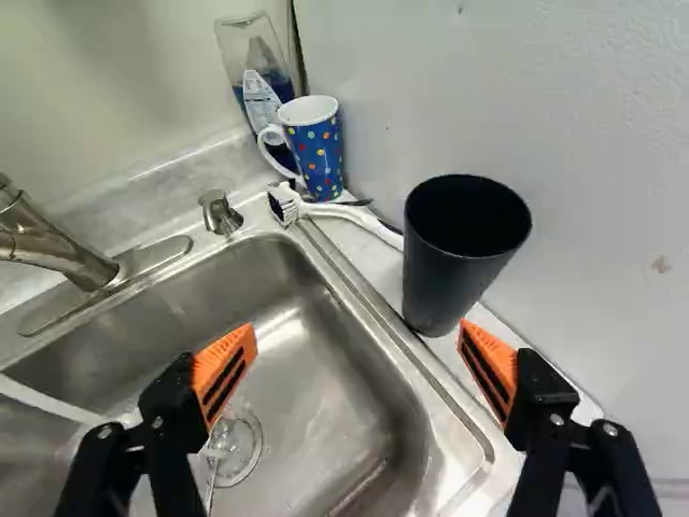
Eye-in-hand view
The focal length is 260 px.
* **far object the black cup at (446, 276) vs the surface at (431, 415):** surface at (431, 415)
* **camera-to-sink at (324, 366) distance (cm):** 48.7
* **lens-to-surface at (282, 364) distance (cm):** 50.1
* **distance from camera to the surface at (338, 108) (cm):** 35.6
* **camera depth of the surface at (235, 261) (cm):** 43.9
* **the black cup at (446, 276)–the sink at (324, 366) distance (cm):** 36.9
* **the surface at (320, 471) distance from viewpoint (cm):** 40.3
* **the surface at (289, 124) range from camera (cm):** 34.3
